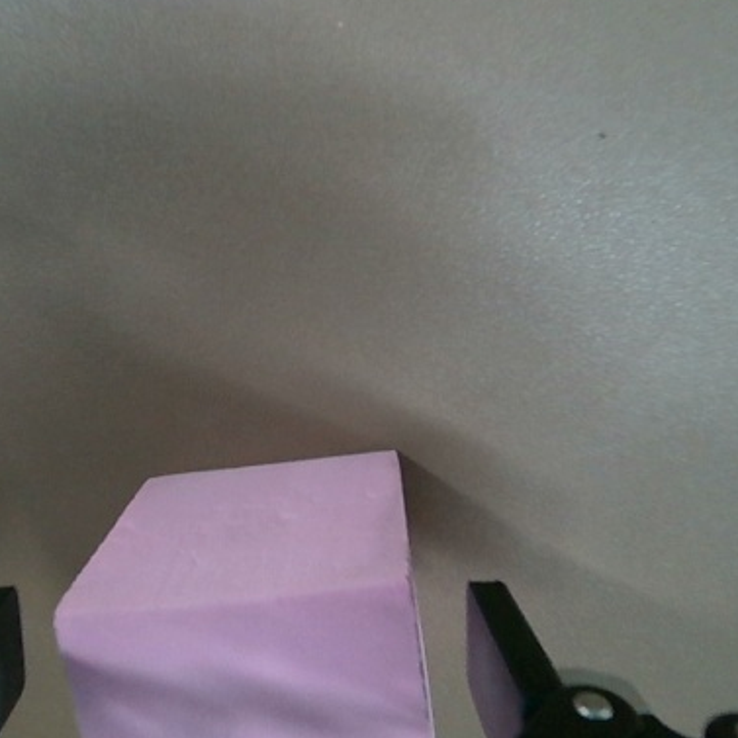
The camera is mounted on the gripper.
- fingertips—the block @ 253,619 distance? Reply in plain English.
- The straight-line distance between the gripper tips and the block @ 253,619 is 0.045 metres.
